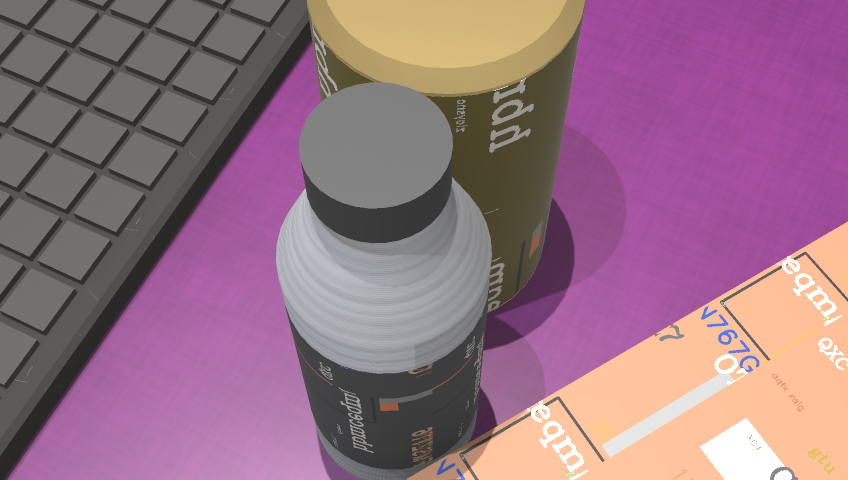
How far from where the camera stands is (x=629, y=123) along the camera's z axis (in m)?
0.386

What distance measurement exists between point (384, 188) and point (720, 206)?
191mm

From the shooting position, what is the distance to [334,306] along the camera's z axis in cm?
23.5

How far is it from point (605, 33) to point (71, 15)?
191 millimetres

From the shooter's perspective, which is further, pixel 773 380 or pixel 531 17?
pixel 773 380

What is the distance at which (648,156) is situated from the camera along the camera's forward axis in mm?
379

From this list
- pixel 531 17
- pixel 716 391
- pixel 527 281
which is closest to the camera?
pixel 531 17

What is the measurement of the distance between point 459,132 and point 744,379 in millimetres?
121

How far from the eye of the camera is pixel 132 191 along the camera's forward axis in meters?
0.353

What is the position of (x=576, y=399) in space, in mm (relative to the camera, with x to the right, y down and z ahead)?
(43, 45, 314)

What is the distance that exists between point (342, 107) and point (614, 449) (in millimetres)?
139

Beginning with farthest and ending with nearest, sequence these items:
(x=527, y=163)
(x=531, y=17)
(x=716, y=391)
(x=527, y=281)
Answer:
(x=527, y=281) > (x=716, y=391) > (x=527, y=163) > (x=531, y=17)

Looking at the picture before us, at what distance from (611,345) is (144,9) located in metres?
0.200

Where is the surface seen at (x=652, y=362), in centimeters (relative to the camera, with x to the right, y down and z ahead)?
(6.6, 3.5, 31.9)

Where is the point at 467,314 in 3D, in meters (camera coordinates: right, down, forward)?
(0.010, 0.016, 0.245)

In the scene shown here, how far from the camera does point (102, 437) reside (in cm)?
32.9

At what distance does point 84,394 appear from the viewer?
336 mm

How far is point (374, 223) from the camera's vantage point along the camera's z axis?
0.213 m

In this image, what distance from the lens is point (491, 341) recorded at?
0.344 m

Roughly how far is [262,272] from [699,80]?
169 millimetres

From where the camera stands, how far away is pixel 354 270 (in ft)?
0.747

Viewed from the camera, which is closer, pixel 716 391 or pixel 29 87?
pixel 716 391

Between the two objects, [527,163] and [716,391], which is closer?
[527,163]
